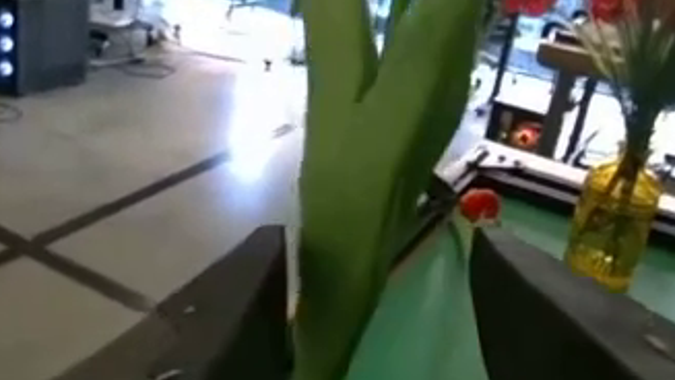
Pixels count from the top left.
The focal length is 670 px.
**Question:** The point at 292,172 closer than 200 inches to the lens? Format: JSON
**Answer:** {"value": true}

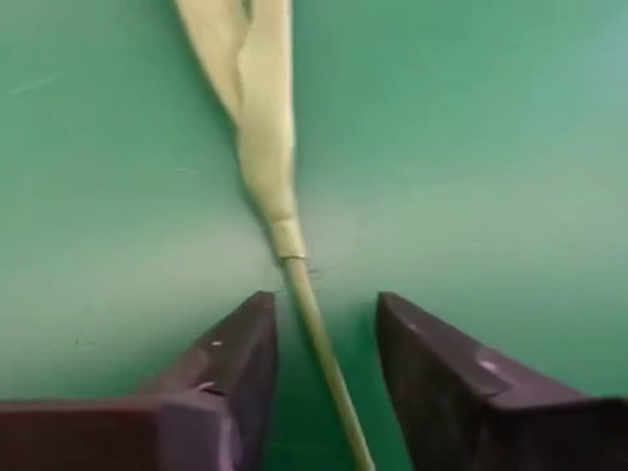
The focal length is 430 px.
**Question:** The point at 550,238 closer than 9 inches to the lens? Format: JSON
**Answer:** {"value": true}

